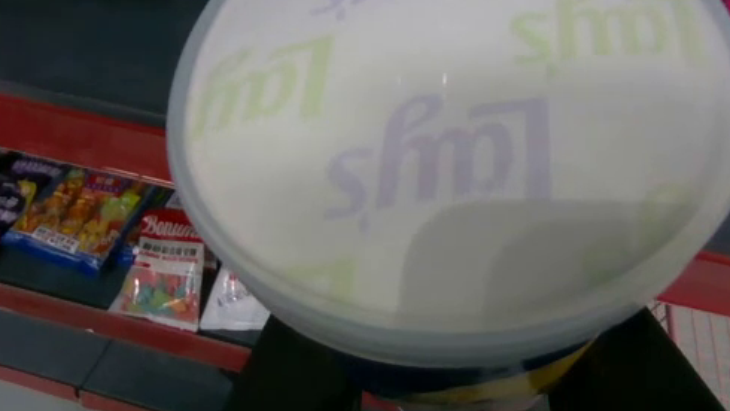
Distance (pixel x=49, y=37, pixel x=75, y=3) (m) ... 0.048
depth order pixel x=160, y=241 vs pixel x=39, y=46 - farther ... pixel x=160, y=241
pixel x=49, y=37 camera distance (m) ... 0.395
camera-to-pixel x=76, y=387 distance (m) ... 1.022
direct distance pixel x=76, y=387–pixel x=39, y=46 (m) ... 0.860
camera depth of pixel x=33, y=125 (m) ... 0.351
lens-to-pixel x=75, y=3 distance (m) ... 0.425
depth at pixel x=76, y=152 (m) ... 0.350
